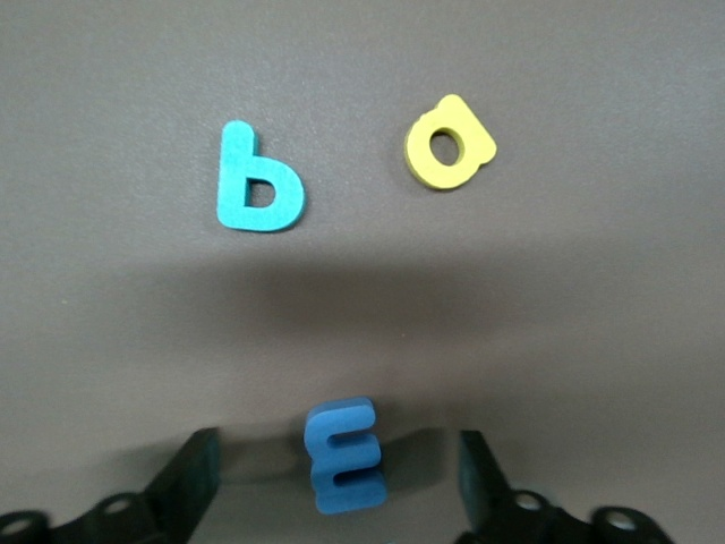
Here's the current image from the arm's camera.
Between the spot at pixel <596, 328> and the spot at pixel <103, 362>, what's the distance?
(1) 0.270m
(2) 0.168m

(2)

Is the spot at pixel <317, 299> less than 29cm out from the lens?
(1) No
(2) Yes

(2)

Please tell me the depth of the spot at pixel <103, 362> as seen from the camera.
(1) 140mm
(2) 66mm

(1)

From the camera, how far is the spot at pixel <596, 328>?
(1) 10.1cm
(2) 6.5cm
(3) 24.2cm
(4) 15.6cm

(4)

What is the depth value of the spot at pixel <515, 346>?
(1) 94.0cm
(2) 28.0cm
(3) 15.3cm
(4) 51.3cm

(3)

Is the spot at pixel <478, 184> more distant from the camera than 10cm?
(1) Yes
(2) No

(1)

